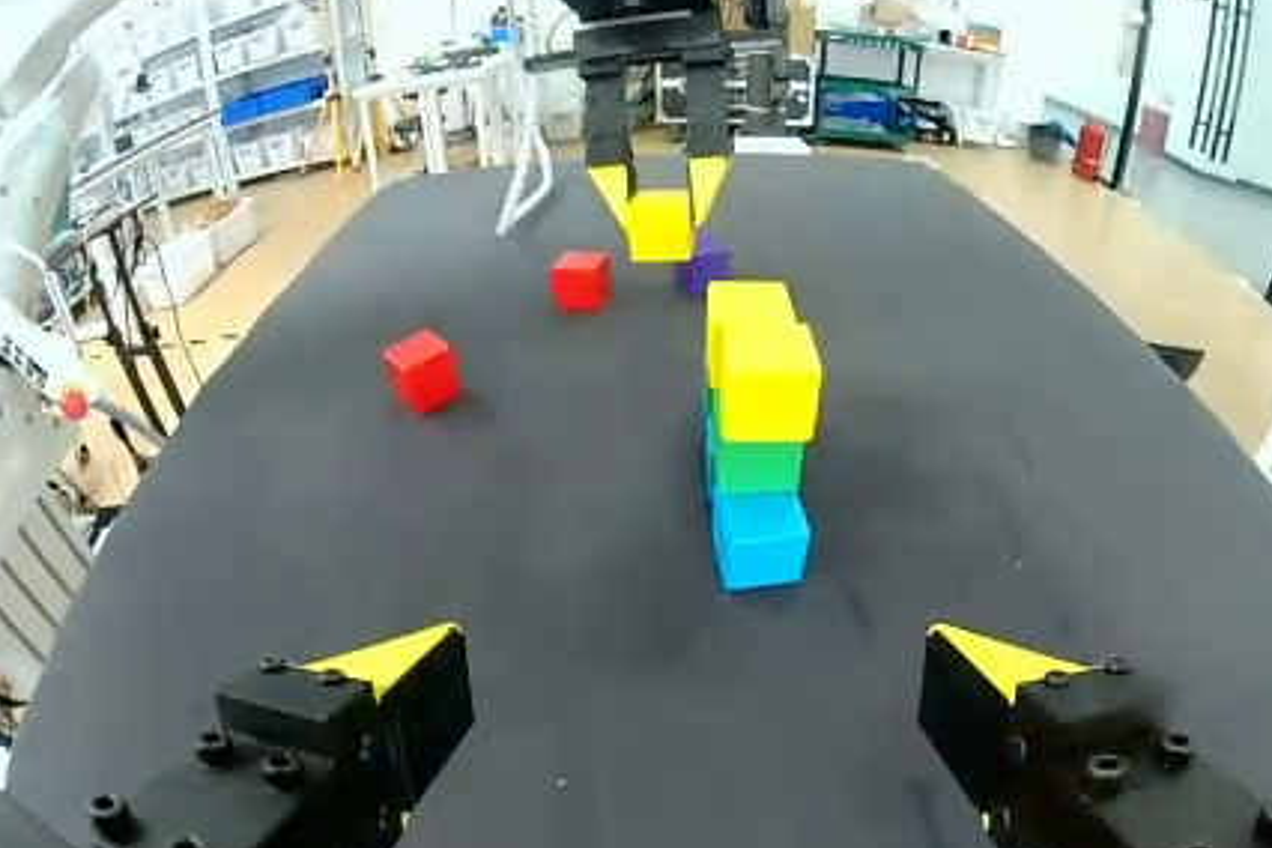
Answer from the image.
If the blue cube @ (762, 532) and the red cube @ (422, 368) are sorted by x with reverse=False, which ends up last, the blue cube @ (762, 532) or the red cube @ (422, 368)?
the blue cube
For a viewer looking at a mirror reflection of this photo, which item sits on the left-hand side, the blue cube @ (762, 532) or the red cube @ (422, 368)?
the blue cube
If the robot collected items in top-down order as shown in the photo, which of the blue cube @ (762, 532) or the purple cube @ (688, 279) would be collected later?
the blue cube
